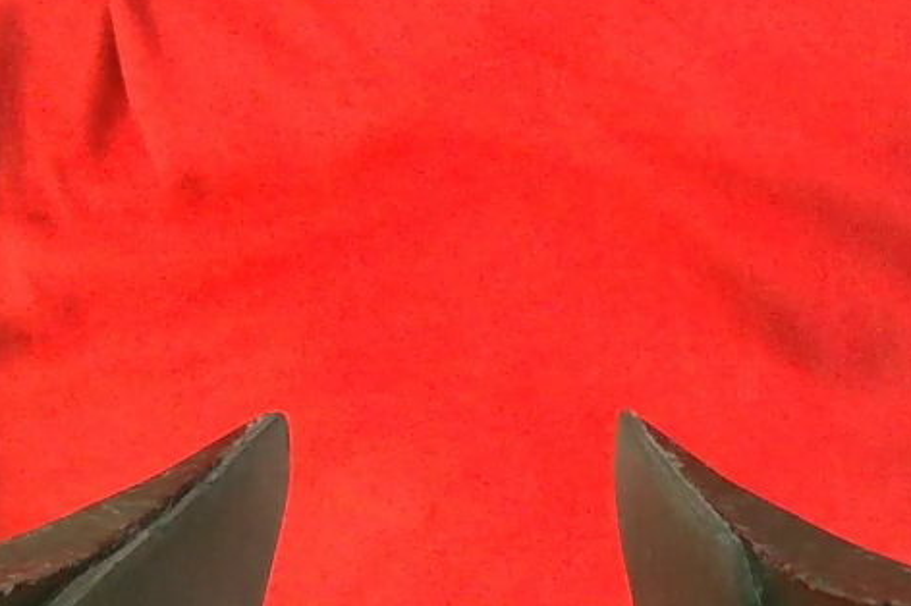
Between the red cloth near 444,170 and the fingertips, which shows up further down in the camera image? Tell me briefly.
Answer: In the camera image, the fingertips appear further down.
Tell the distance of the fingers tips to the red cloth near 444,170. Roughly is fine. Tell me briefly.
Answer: From the fingertips, the distance to the red cloth near 444,170 comes to 169 millimetres.
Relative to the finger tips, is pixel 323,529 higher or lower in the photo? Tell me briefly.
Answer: Pixel 323,529 is lower in the photo.
